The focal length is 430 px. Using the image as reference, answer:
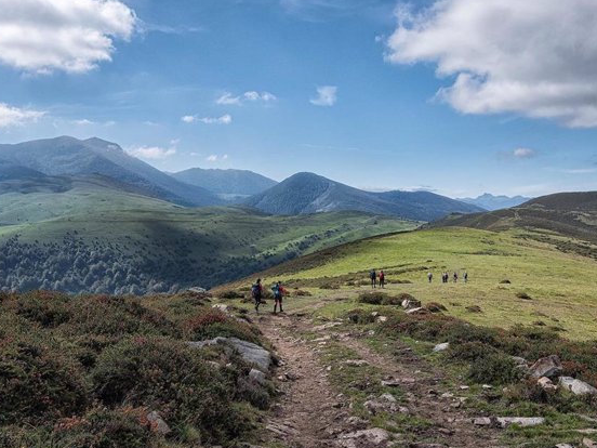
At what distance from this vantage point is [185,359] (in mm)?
12856

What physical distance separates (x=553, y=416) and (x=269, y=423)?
8651mm

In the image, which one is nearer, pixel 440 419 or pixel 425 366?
pixel 440 419

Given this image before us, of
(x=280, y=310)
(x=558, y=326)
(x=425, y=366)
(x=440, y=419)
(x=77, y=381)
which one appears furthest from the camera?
(x=280, y=310)

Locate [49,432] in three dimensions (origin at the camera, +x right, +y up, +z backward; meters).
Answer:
(-4.88, -4.09, -8.46)

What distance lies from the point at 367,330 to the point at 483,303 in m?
17.7

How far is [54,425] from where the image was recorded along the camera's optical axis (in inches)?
336

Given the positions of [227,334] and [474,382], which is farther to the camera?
[227,334]

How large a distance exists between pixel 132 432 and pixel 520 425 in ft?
34.9

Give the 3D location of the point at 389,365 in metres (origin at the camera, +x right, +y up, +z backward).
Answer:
(4.27, -6.60, -19.86)

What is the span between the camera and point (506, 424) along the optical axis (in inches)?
498

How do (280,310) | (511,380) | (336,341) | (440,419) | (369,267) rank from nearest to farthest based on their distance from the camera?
1. (440,419)
2. (511,380)
3. (336,341)
4. (280,310)
5. (369,267)

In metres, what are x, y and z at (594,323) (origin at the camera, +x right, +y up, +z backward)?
(23.93, -8.04, -34.19)

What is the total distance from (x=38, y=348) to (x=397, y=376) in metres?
13.3

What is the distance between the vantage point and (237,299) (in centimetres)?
4659

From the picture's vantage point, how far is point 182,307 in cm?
2841

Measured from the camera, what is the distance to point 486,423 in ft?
42.4

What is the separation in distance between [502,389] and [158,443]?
40.5 ft

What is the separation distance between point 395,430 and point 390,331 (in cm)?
1400

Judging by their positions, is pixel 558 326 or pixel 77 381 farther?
pixel 558 326

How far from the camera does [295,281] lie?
66662 millimetres

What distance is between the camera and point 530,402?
14023mm

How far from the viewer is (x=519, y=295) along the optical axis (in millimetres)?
44459
